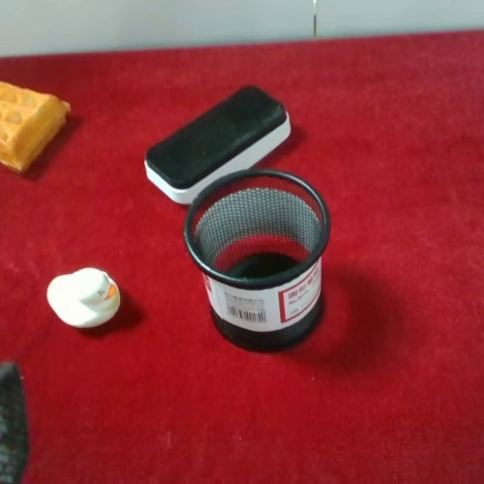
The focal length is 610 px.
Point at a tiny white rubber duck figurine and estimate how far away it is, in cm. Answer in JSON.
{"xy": [83, 297], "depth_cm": 42.4}
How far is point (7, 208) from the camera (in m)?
0.529
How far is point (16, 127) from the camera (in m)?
0.537
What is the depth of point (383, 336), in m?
0.420
